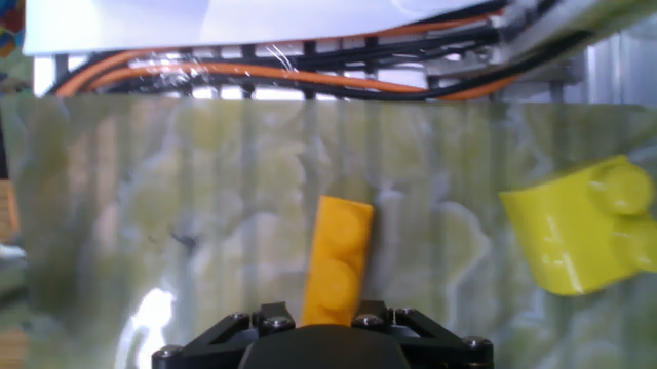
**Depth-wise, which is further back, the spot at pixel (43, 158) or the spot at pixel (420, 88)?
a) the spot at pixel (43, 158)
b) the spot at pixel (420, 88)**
b)

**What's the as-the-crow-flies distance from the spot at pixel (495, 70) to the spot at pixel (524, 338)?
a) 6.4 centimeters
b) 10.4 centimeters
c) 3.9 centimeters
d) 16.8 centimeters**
d)

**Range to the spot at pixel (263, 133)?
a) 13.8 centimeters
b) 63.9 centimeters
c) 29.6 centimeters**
c)

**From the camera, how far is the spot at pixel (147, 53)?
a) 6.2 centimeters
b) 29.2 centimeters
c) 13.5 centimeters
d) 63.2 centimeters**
b)

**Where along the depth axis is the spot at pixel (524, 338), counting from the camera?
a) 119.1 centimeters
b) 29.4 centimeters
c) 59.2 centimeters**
b)

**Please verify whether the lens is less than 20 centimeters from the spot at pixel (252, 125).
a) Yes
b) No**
b)

